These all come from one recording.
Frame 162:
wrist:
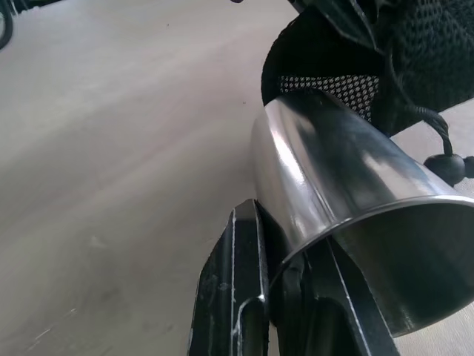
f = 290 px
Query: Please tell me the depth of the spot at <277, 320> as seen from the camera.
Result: 2.6 inches.
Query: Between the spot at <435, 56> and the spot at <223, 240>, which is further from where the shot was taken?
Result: Probably the spot at <435, 56>.
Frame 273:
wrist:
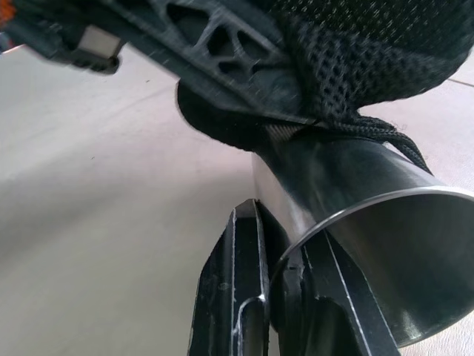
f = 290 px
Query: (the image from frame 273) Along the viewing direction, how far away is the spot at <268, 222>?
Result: 2.9 inches, roughly.
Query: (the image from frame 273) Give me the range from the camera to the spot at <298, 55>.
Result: 2.6 inches or so.
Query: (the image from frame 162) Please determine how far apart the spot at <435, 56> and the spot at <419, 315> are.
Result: Somewhere around 3.7 inches.
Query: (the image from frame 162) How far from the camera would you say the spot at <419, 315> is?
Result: Somewhere near 3.1 inches.
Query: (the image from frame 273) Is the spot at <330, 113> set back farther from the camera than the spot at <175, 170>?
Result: No
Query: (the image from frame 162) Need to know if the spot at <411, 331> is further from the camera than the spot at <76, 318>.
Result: No
